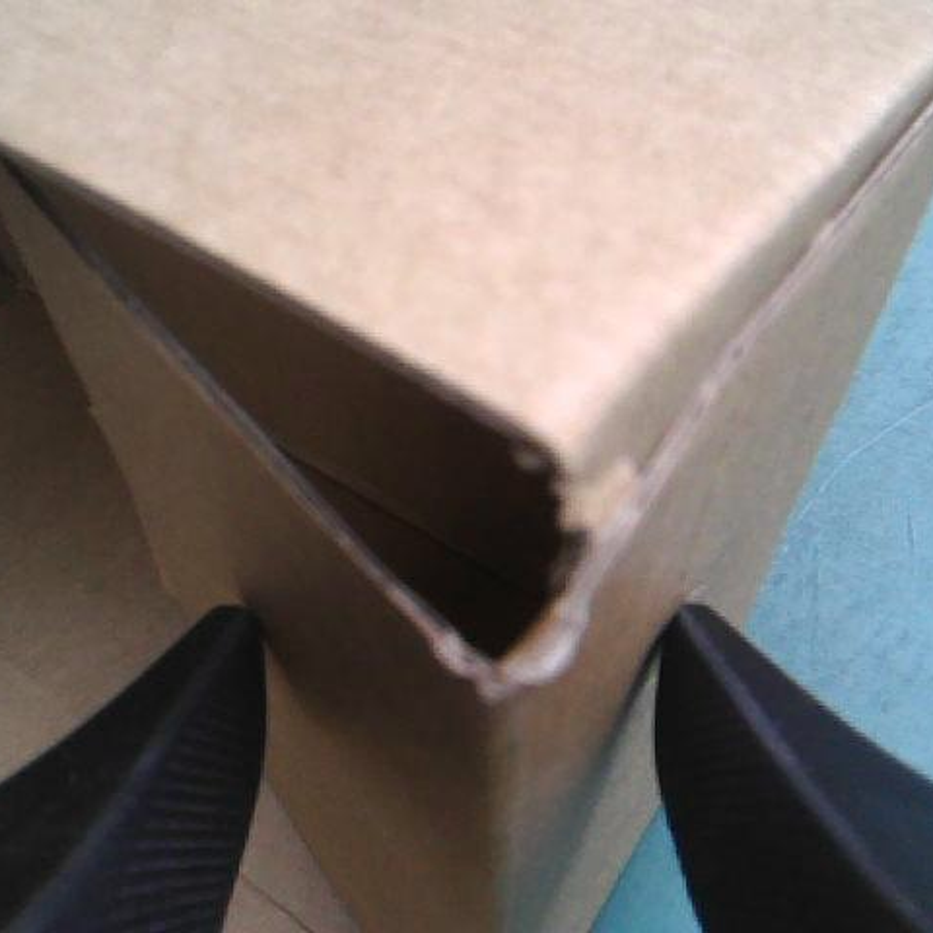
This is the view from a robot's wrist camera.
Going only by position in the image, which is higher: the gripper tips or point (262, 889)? the gripper tips
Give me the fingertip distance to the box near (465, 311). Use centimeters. 6.4
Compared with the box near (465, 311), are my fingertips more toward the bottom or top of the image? bottom
